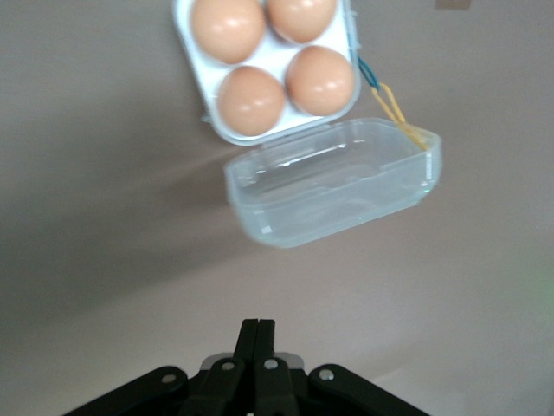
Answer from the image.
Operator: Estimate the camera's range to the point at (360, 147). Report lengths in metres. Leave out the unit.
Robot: 0.249
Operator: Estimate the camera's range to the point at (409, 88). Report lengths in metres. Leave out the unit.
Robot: 0.270
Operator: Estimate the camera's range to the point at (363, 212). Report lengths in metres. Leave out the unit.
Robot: 0.156
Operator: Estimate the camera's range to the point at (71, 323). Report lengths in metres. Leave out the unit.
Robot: 0.297
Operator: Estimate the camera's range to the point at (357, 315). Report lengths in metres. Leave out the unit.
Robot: 0.371
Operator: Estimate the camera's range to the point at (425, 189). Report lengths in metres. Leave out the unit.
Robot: 0.157
